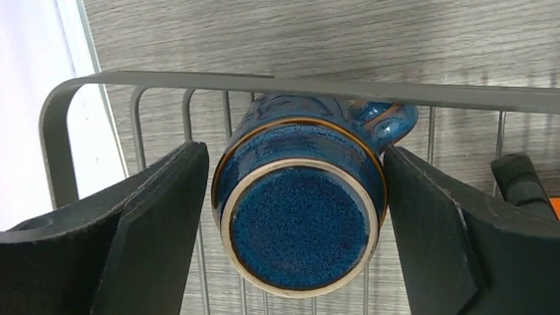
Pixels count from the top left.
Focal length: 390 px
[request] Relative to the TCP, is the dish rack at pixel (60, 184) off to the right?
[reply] nope
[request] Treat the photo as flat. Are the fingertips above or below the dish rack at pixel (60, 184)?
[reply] above
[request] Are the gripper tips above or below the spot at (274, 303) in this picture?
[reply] above
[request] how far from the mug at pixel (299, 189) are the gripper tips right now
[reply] 3.3 cm
